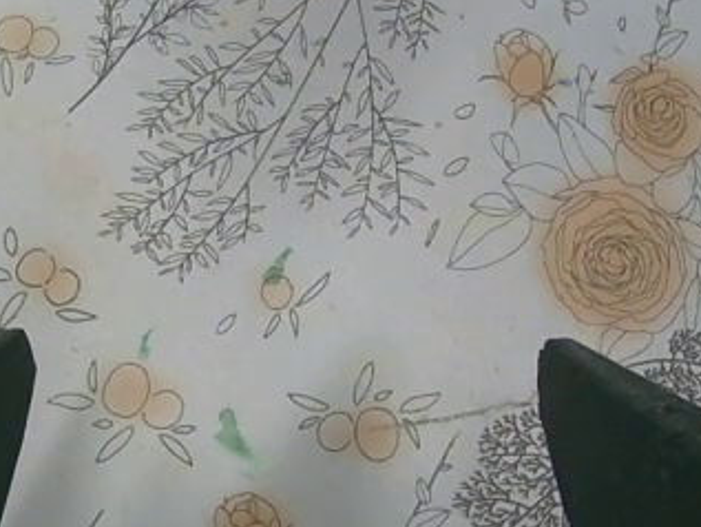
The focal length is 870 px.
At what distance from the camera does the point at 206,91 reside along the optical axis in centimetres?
21.9

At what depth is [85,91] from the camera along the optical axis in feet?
0.70

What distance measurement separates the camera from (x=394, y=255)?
0.721 feet

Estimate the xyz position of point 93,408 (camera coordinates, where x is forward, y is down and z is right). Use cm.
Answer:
(20.1, 3.4, -6.0)

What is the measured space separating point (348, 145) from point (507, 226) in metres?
0.05

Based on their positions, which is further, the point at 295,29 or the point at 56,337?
the point at 295,29

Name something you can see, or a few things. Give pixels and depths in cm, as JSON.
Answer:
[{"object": "flowered cloth", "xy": [264, 111], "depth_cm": 22.1}]

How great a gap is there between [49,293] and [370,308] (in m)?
0.08

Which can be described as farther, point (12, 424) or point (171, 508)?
point (171, 508)

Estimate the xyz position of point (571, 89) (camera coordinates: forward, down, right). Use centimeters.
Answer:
(23.6, -4.7, 5.9)

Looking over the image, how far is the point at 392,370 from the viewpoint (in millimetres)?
214

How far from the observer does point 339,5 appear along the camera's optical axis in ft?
0.75

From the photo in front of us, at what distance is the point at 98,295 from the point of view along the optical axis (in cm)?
20.6

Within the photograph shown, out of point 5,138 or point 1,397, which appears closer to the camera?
point 1,397

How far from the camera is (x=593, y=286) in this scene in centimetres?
22.7

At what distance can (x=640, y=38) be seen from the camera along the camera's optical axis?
0.796 ft

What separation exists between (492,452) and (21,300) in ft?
0.39

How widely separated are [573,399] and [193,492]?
103mm
